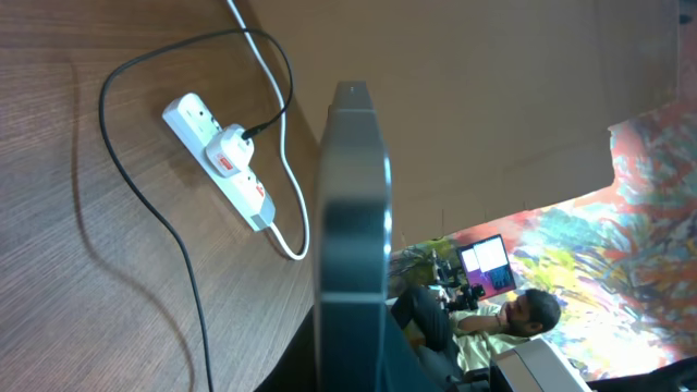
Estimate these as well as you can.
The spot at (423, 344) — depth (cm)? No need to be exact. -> ~179 centimeters
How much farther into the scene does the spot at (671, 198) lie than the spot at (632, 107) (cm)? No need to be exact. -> ~152 centimeters
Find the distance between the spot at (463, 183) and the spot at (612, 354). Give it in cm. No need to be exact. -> ~283 centimeters
